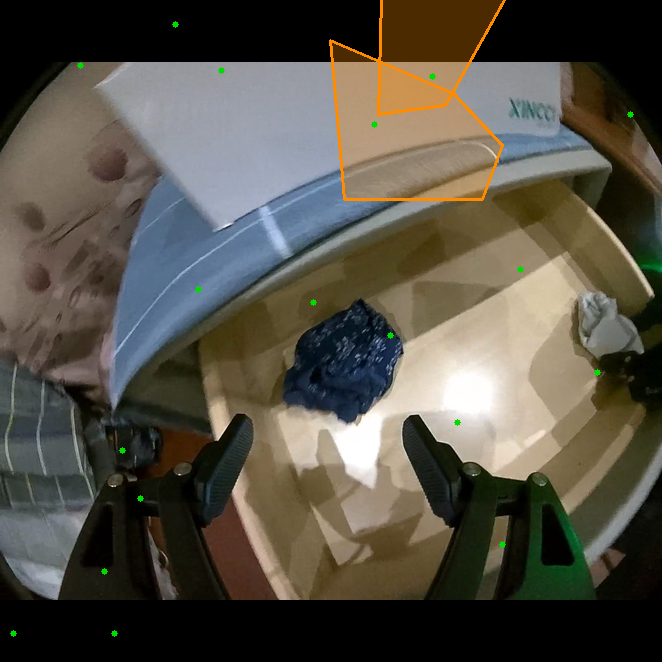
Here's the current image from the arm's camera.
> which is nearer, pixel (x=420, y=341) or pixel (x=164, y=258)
pixel (x=164, y=258)
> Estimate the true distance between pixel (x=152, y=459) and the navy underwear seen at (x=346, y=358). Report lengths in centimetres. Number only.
76.7
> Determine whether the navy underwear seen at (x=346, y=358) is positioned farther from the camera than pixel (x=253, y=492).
yes
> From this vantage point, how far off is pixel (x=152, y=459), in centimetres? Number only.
59.5
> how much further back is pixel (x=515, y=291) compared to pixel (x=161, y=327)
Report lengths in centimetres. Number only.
9.9
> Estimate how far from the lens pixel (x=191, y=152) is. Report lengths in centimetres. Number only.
7.8
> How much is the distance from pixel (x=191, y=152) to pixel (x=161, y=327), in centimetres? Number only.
8.4
